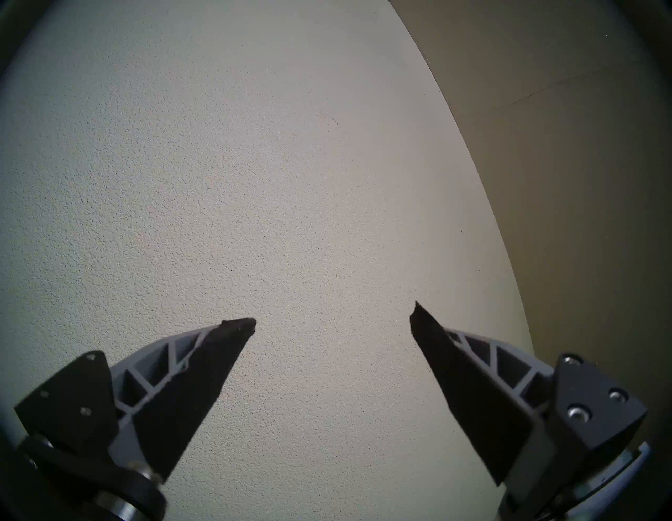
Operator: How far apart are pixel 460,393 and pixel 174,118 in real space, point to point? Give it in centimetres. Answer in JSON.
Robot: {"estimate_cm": 43.5}
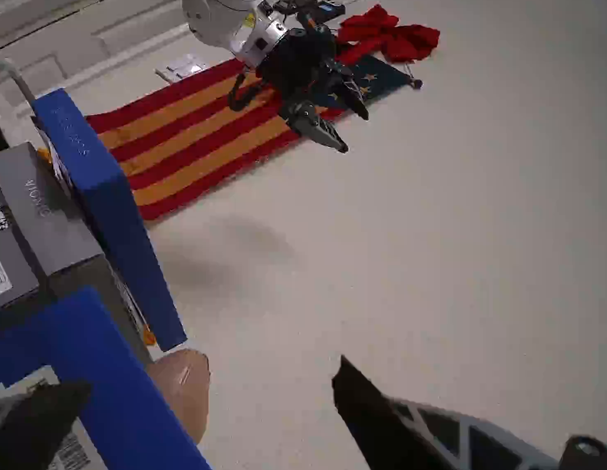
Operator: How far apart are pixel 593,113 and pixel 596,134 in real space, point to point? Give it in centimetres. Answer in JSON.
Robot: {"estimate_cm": 8.9}
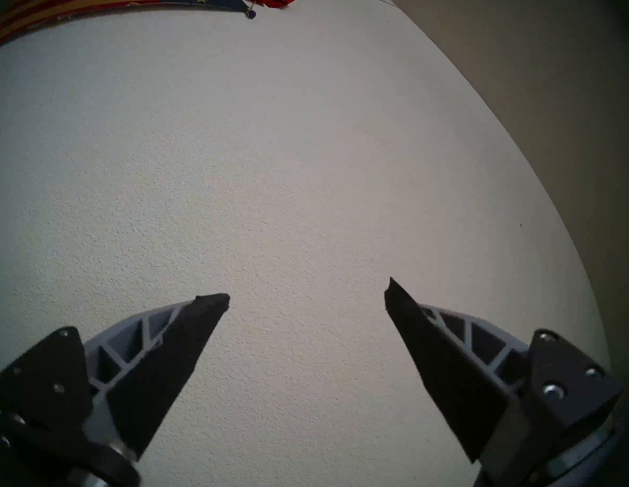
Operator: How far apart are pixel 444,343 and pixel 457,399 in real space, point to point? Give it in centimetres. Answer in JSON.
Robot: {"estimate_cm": 1.7}
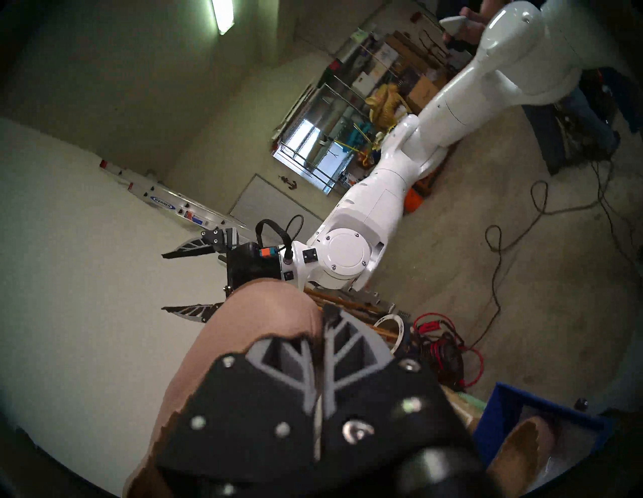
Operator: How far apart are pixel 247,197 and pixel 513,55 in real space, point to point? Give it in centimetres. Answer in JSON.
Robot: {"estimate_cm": 411.5}
